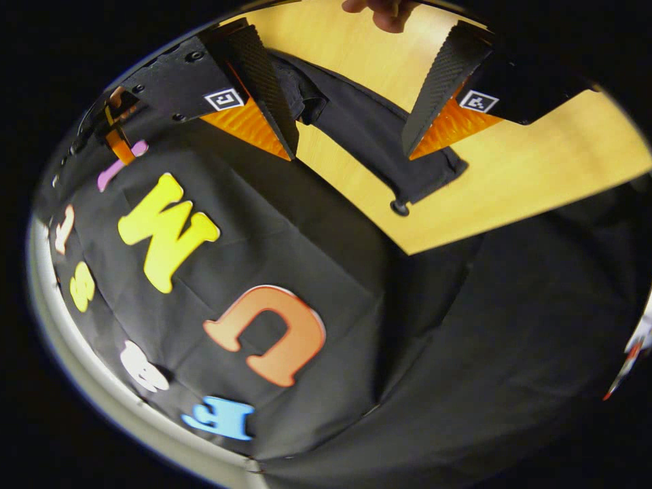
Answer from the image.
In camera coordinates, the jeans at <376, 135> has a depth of 326 mm.
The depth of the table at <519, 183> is 210 mm.
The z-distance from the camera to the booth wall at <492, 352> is 324 mm.
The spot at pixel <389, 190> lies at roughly 431 mm from the camera.
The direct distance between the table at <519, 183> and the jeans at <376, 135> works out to 253 mm.
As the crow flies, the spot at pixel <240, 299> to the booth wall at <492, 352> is 631 mm.
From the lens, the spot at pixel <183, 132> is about 561 mm away.
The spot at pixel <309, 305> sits 534 mm from the camera.
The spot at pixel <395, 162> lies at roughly 353 mm from the camera.
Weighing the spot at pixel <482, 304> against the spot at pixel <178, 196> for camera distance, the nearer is the spot at pixel <482, 304>.
